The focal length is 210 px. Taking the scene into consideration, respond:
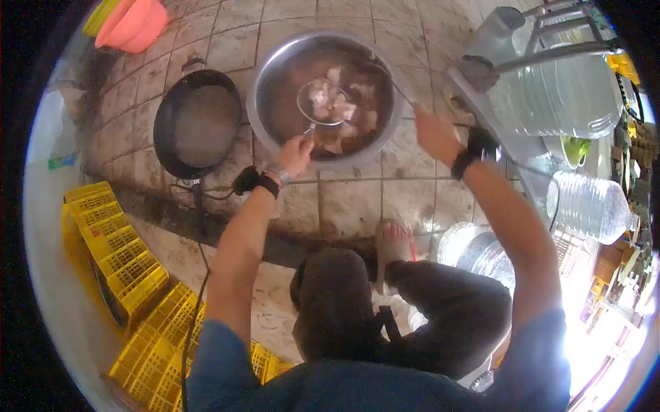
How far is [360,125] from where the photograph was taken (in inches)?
22.61

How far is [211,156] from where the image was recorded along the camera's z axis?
55.0cm

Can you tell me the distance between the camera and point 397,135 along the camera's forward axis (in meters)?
0.656

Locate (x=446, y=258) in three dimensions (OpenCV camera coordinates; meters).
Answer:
(0.378, 0.194, 0.715)

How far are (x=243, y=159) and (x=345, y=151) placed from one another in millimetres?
316

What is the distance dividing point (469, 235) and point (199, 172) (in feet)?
3.346

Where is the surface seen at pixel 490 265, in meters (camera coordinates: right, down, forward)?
(0.426, 0.172, 0.496)

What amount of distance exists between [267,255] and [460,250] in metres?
0.708

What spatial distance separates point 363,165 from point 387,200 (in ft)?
0.472

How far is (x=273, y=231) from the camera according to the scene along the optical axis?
2.163 feet

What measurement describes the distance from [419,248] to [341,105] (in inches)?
22.50

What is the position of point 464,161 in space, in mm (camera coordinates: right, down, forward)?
(196, -74, 305)

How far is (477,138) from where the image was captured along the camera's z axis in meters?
0.303

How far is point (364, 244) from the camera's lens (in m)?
0.717

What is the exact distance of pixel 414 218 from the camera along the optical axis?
0.716m

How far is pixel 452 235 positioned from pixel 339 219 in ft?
1.470

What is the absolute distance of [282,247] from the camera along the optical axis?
2.210ft

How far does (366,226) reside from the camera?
27.61 inches
